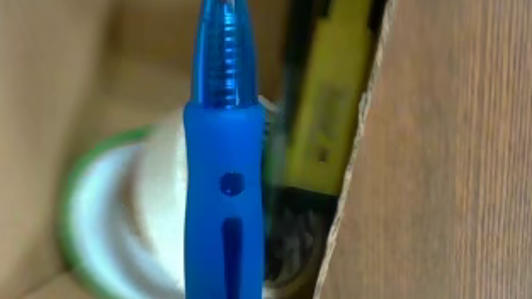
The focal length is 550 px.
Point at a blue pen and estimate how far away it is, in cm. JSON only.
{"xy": [221, 114], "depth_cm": 7.7}
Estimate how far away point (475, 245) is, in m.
0.261
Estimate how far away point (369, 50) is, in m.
0.235
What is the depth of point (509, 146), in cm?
24.9
